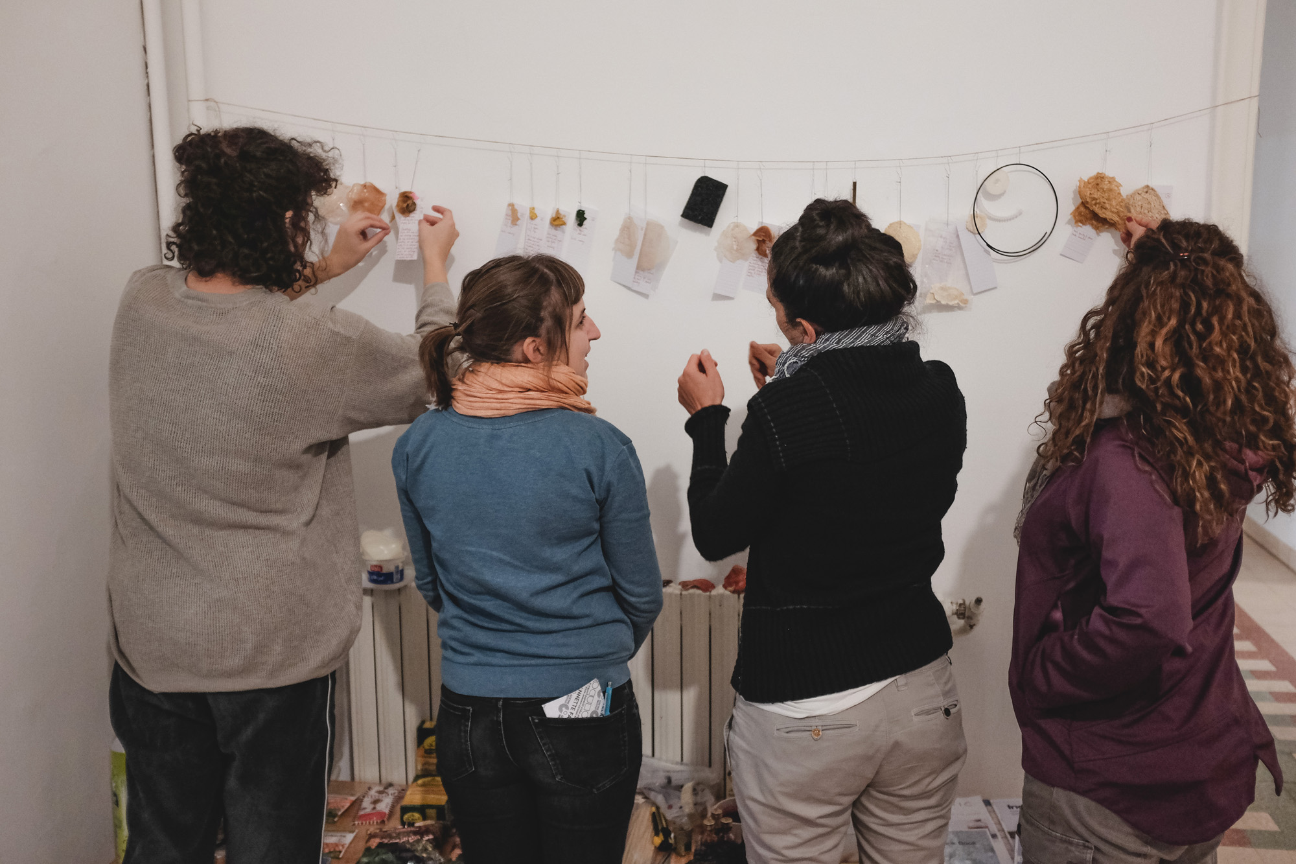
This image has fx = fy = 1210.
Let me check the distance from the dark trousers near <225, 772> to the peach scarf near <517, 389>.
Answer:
0.91 metres.
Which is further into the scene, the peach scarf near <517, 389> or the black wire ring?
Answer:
The black wire ring.
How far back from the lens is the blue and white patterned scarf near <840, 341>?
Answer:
1.87 metres.
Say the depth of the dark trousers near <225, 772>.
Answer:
2.15 metres.
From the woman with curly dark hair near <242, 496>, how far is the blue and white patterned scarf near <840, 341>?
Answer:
1.02 metres.
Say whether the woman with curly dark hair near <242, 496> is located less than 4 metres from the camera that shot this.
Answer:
Yes.
